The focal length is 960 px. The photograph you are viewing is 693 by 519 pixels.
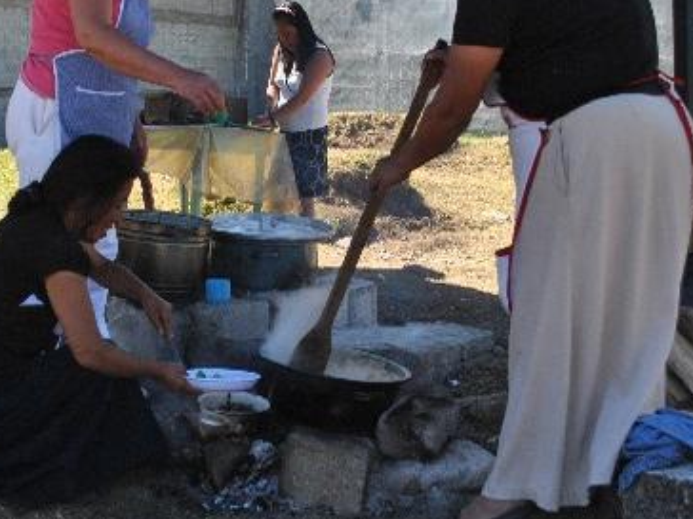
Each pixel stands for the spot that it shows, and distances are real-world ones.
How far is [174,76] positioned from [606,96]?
1.34 metres

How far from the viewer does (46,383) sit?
3.08 m

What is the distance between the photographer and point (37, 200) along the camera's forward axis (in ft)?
9.80

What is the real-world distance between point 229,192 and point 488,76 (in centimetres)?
361

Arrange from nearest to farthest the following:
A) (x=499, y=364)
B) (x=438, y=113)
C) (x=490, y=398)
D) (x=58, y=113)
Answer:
1. (x=438, y=113)
2. (x=58, y=113)
3. (x=490, y=398)
4. (x=499, y=364)

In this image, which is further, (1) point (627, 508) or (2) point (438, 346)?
(2) point (438, 346)

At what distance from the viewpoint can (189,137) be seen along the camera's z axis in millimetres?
6018

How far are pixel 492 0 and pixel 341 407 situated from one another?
4.65 feet

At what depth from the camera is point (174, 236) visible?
4.22m

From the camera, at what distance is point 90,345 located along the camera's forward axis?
2.97m

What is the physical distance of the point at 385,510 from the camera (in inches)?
129

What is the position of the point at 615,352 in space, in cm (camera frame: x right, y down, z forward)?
(79, 27, 290)

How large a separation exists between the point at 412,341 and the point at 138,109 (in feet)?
5.69

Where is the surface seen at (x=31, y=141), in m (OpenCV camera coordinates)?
(-1.16, -0.43, 3.45)

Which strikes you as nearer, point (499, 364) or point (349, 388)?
point (349, 388)

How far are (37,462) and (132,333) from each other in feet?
3.29

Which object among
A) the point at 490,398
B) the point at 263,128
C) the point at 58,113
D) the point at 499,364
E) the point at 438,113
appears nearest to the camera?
the point at 438,113

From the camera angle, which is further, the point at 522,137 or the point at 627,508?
the point at 522,137

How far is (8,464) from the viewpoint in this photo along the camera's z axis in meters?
3.09

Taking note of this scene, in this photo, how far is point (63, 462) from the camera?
3.11 meters

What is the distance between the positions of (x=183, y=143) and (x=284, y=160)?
685mm

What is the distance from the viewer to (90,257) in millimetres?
3129

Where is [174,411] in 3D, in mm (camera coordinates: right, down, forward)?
(-704, 621, 3903)
